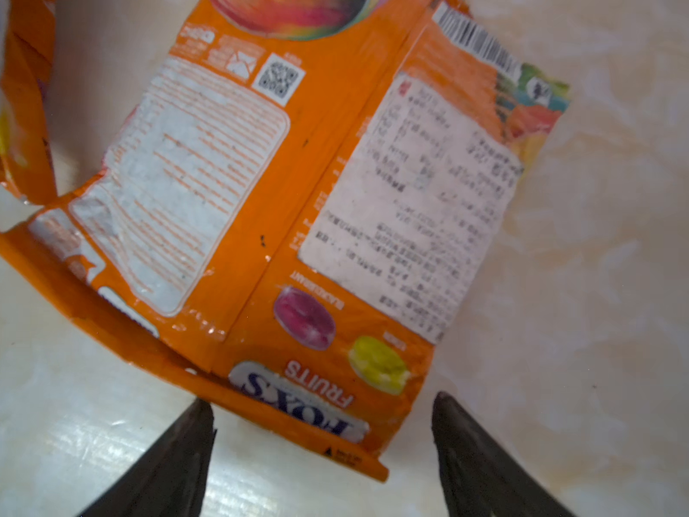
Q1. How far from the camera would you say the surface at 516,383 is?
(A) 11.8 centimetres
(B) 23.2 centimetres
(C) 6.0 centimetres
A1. (A) 11.8 centimetres

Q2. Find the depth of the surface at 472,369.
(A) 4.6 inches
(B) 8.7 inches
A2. (A) 4.6 inches

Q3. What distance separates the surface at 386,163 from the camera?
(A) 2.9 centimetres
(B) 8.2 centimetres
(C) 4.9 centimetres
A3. (B) 8.2 centimetres

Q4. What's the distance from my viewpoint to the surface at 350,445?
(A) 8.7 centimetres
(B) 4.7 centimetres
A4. (A) 8.7 centimetres

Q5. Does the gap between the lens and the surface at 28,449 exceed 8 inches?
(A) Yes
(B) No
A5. (B) No

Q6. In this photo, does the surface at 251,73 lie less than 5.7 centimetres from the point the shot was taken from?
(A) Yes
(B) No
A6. (B) No

